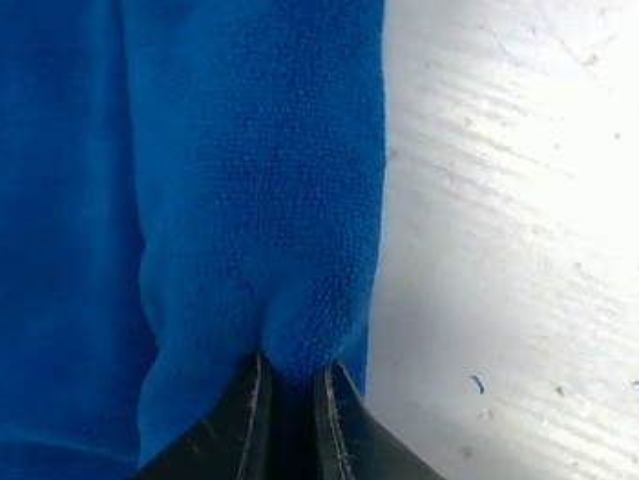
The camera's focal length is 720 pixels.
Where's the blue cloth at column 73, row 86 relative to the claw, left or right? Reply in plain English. I'm going with left.
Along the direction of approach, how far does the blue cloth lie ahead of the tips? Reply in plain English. The blue cloth: 8.0 centimeters.
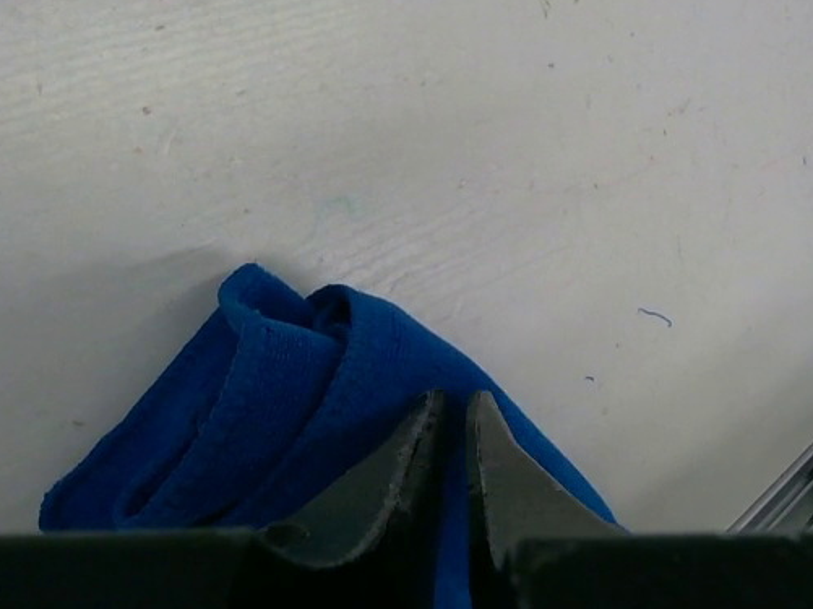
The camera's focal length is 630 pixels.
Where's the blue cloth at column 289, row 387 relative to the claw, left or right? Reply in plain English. I'm going with left.
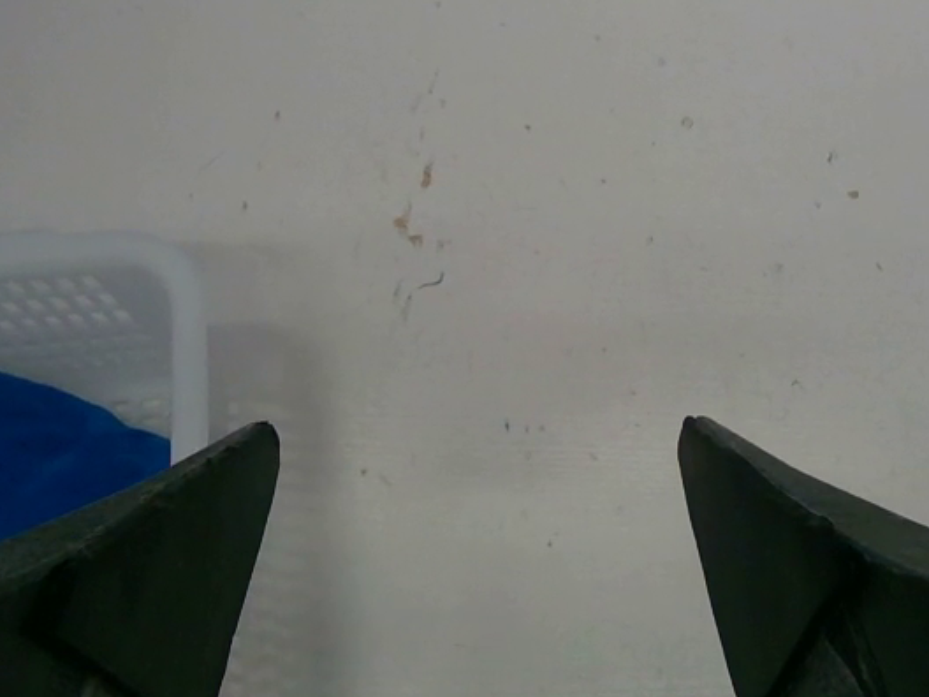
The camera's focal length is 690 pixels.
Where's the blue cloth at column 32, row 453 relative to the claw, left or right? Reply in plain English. I'm going with left.
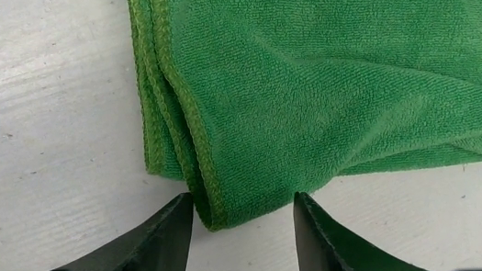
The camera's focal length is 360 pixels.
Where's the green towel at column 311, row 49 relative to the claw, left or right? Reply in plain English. I'm going with right.
